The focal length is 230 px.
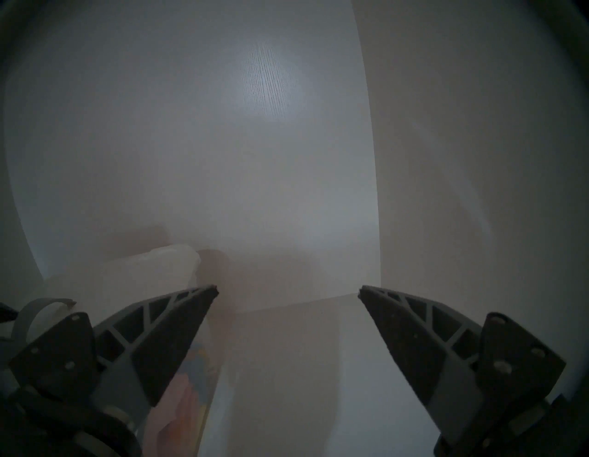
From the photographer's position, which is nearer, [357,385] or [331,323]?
[357,385]

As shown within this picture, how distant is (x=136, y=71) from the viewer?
38.0cm

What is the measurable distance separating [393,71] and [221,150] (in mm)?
336

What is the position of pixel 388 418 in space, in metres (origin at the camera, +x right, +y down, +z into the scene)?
(0.135, 0.267, 0.261)

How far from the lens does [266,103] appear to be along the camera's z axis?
1.367 ft

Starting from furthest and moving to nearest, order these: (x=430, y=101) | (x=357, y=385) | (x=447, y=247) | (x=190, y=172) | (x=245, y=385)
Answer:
(x=190, y=172) → (x=245, y=385) → (x=357, y=385) → (x=447, y=247) → (x=430, y=101)

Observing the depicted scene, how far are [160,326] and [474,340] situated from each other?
0.099 meters

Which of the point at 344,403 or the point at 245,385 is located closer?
the point at 344,403

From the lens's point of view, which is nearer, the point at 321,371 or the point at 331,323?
the point at 321,371

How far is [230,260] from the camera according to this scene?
1.695 ft

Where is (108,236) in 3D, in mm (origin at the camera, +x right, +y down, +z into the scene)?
(-441, 28, 487)

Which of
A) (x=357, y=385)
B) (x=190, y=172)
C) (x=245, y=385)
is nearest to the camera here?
(x=357, y=385)

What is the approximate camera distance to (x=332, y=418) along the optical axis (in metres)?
0.279

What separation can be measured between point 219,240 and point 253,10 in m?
0.474

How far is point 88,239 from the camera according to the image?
0.486 meters

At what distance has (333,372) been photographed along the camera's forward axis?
35.6cm

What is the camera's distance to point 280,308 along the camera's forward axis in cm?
55.8

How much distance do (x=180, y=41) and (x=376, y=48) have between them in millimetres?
366

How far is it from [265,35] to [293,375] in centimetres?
61.9

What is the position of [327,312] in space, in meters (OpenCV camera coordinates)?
(0.084, 0.202, 0.510)

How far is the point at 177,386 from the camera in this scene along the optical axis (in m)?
0.260

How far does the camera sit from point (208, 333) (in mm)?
400

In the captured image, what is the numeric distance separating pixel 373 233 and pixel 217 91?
1.454ft
